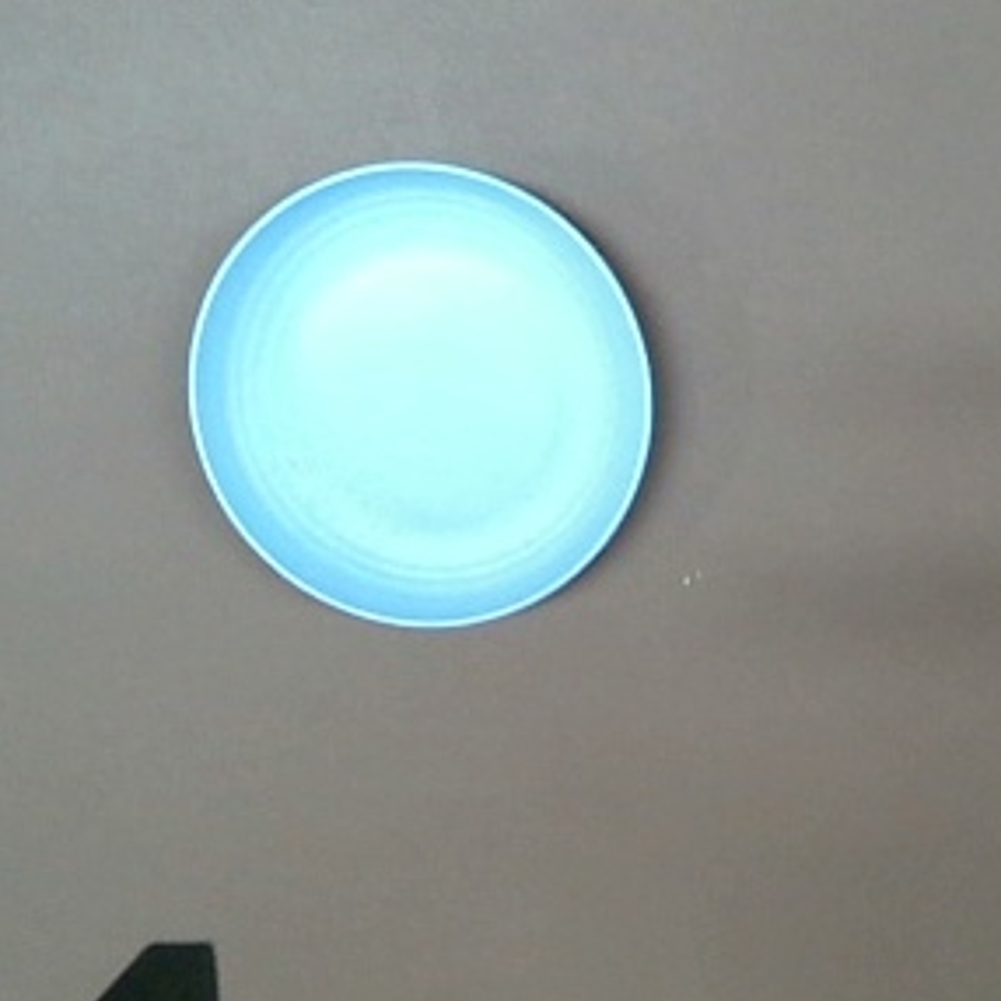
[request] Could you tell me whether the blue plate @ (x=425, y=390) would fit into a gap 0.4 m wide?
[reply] Yes.
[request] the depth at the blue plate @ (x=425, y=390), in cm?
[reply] The depth is 59.4 cm.
